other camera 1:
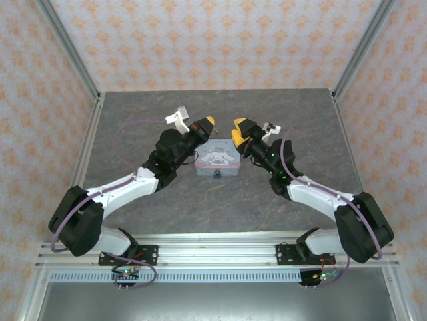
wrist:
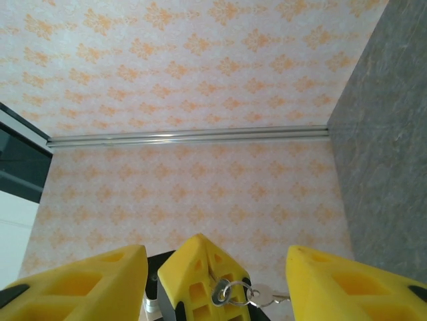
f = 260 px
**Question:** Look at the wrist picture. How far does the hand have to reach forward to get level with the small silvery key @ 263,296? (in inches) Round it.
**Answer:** 1 inch

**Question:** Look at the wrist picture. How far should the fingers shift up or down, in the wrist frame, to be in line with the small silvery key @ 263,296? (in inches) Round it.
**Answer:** Down 2 inches

